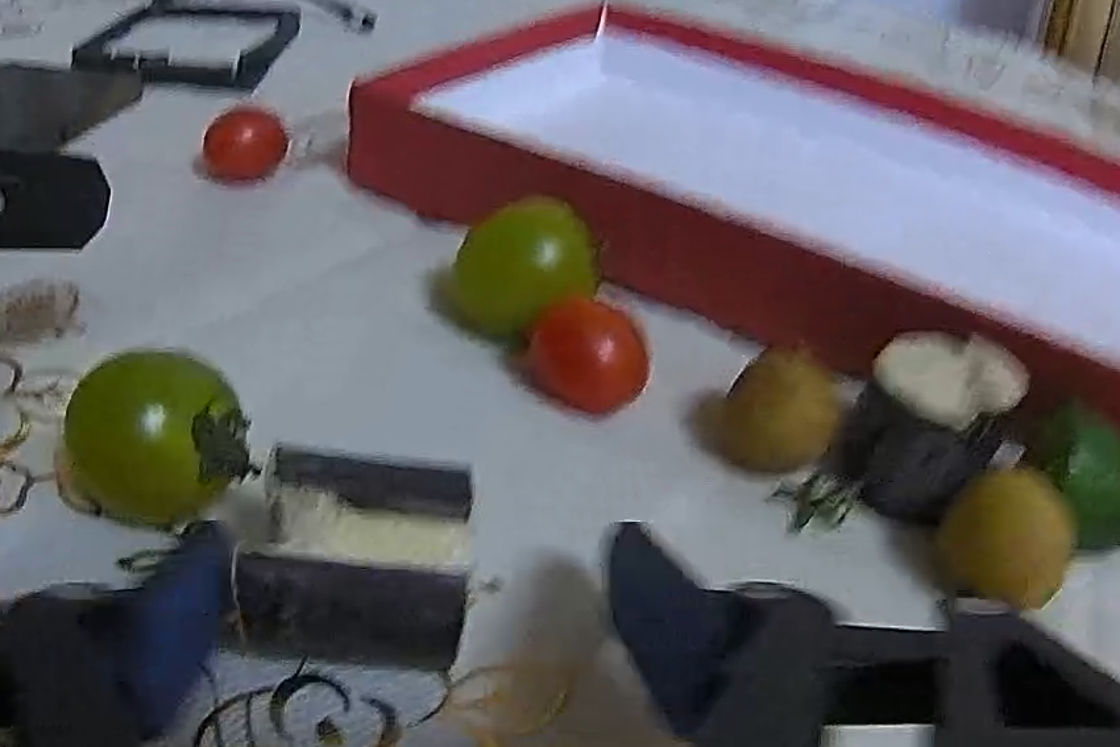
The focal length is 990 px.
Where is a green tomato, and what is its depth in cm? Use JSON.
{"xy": [154, 431], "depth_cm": 17.1}
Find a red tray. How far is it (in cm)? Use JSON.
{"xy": [776, 194], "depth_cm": 33.3}
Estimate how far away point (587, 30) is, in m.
0.419
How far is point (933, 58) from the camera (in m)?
0.559
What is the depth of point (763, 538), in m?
0.187
